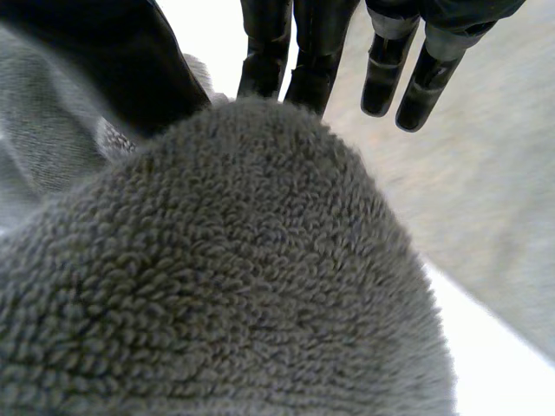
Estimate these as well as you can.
the spot at pixel <463, 381> camera range: 38 centimeters
point-to-point distance the spot at pixel <516, 341>–the spot at pixel <471, 206>: 22 centimeters
estimated 3D distance, the spot at pixel <551, 109> to the spot at pixel <463, 381>: 43 centimeters
the spot at pixel <551, 109> depth estimate: 52 centimeters
the spot at pixel <471, 206> z-depth: 60 centimeters
range the spot at pixel <486, 279> to the spot at pixel <523, 201>: 14 centimeters
